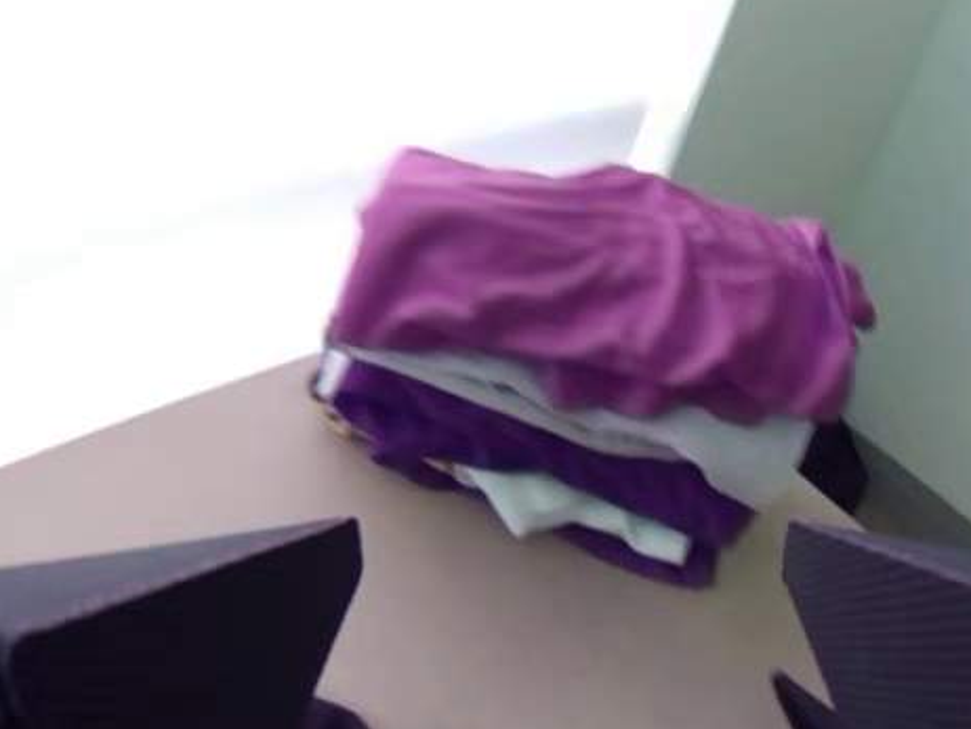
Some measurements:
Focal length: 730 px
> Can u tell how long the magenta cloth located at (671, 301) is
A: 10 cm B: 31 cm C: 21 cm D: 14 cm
B
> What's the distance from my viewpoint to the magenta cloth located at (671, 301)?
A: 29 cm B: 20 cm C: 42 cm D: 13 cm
C
